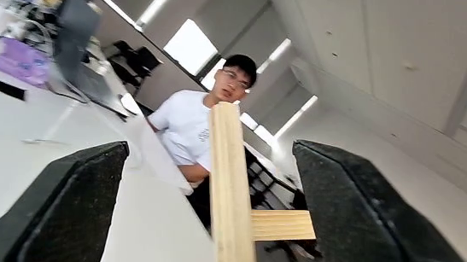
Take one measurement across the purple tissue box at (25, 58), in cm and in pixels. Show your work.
Physical span ≈ 8.3 cm
Edge pixels: (16, 78), (30, 47)
Span in pixels = √((30 - 16)² + (78 - 47)²) = 34 px
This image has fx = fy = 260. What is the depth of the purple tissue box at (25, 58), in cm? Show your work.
Distance from the camera = focal length · physical span / span in pixels = 260 · 8.3 / 34 = 63.5 cm
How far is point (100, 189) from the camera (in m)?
0.077
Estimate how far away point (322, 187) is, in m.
0.079
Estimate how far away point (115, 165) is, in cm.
8.7
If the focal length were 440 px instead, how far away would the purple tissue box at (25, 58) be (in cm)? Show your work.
Distance from the camera = focal length · physical span / span in pixels = 440 · 8.3 / 34 = 107.4 cm
